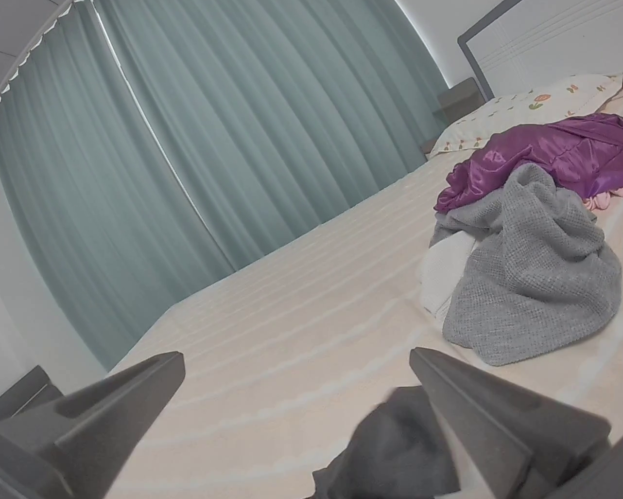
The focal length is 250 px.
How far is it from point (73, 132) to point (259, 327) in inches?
76.76

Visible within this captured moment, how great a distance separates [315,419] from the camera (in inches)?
9.14

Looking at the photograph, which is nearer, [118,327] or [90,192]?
[90,192]

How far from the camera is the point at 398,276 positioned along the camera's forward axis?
1.309 ft

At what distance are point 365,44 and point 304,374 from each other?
164.4 centimetres

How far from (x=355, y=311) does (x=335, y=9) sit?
5.473 ft

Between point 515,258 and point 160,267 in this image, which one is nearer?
point 515,258

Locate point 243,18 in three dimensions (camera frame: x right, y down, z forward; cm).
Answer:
(-37.8, -134.8, 108.8)

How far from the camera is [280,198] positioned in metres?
1.403

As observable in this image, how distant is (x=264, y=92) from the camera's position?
1.230 metres

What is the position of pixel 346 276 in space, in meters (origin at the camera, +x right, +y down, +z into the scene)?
(0.071, 0.054, 0.503)

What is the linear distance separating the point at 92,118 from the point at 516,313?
2.118 m

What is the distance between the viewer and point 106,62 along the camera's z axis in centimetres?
107.6

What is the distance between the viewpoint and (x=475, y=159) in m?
0.300

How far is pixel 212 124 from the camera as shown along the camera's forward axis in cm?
126.3

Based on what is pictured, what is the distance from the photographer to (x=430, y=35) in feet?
3.521

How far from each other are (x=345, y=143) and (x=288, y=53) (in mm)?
617

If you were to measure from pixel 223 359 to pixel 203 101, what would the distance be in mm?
1384

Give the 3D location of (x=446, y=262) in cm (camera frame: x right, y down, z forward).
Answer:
(16.7, 1.8, 29.3)

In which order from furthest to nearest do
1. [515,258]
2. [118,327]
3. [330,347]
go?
[118,327] → [330,347] → [515,258]

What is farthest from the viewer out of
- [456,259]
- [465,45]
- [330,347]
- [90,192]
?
[90,192]

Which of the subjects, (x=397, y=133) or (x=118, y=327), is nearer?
(x=397, y=133)

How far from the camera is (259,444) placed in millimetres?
228
